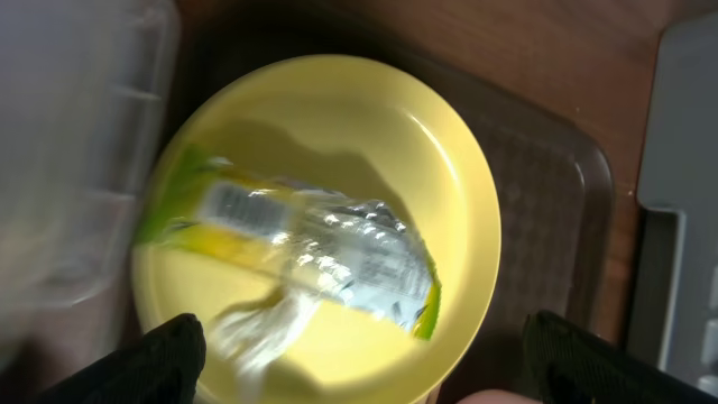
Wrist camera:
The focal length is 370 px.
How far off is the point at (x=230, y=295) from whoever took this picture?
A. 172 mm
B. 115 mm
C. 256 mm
A

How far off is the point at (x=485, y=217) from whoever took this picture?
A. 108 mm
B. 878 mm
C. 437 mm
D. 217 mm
D

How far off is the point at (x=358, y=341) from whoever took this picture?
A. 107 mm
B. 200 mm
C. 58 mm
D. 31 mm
B

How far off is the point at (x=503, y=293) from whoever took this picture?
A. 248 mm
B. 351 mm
A

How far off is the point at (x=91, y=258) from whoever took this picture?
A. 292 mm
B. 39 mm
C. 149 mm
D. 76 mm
C

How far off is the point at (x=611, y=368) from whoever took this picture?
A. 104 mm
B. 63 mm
B

